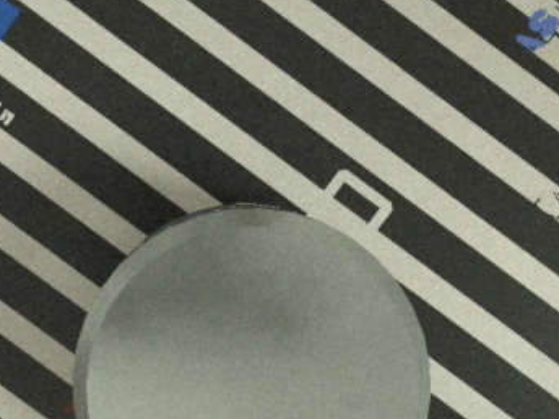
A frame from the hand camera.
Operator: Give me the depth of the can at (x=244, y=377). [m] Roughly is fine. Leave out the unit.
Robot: 0.16
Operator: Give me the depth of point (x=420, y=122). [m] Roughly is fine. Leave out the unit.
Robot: 0.20
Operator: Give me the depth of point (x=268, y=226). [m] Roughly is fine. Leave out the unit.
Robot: 0.16
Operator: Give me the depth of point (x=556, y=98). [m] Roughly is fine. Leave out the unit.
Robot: 0.20
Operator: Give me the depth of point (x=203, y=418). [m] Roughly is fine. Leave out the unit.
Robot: 0.16
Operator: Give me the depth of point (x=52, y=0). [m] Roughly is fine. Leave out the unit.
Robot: 0.18
